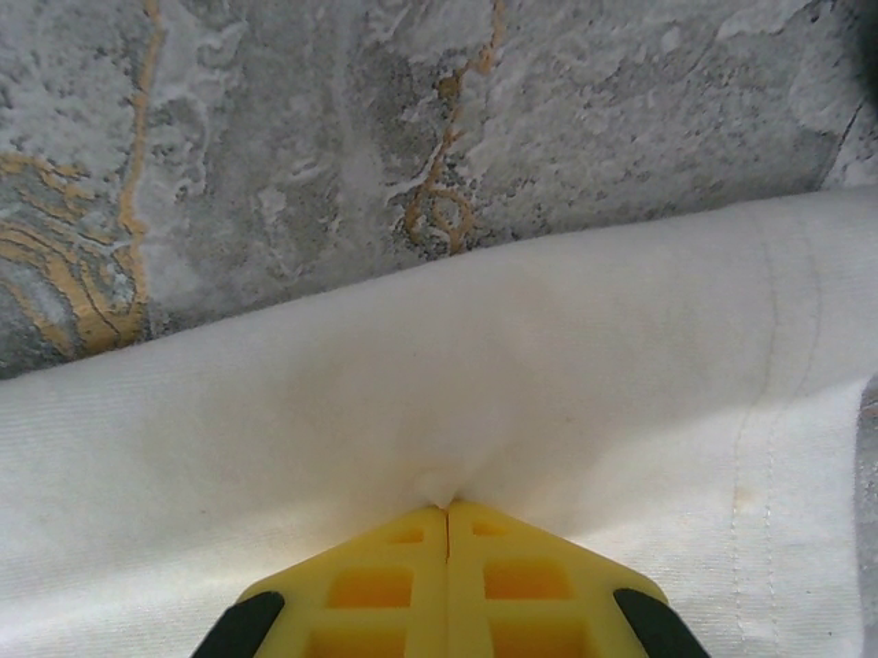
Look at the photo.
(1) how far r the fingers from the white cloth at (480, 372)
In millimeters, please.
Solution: 34 millimeters
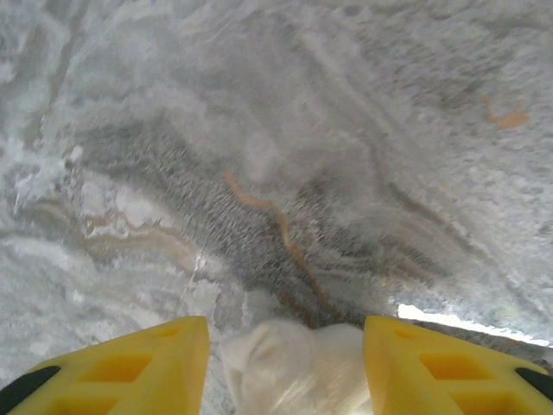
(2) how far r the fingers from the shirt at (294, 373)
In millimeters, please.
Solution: 19 millimeters
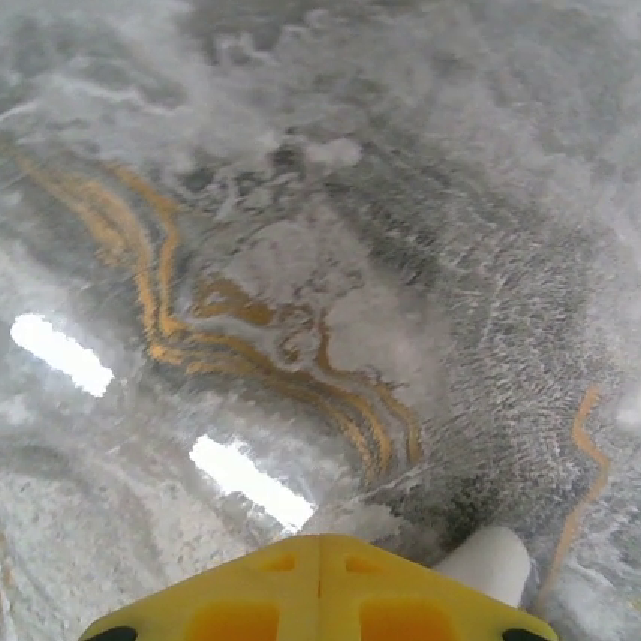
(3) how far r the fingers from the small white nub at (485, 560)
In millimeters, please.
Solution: 35 millimeters
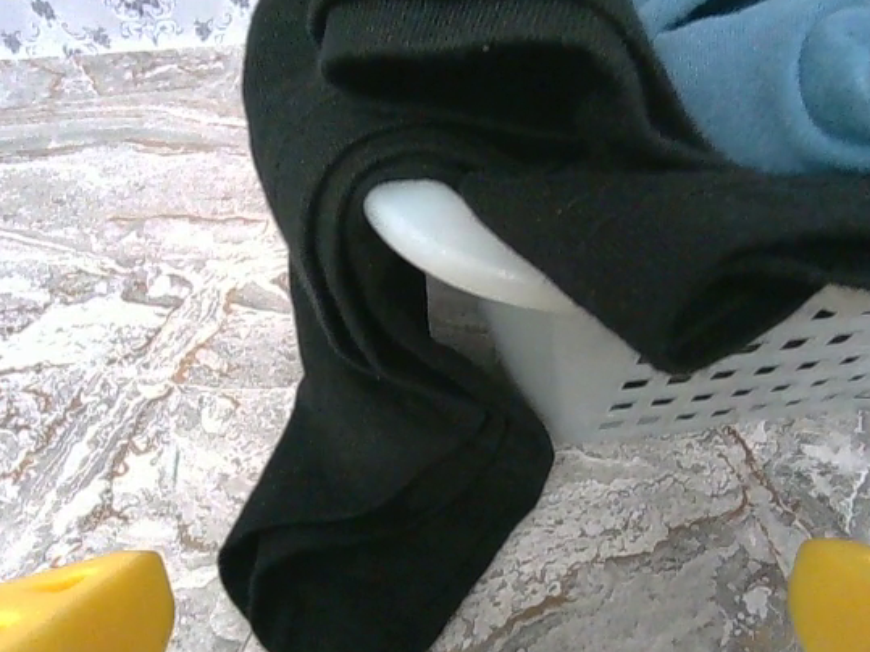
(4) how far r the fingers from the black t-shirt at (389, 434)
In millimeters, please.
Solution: 75 millimeters
